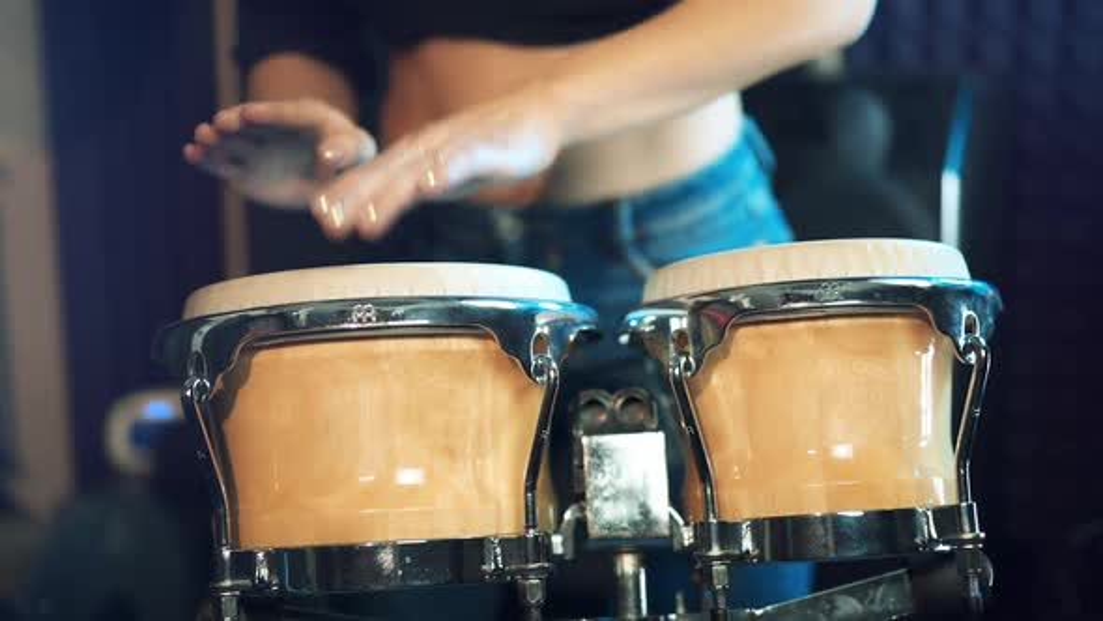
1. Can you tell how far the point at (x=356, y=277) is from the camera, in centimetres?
129.3 cm
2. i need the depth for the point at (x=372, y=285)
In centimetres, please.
129.1 cm
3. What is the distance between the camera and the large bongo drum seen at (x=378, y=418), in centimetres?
129.5 cm
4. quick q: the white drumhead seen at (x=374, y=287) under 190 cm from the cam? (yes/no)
yes
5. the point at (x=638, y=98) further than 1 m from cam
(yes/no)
yes
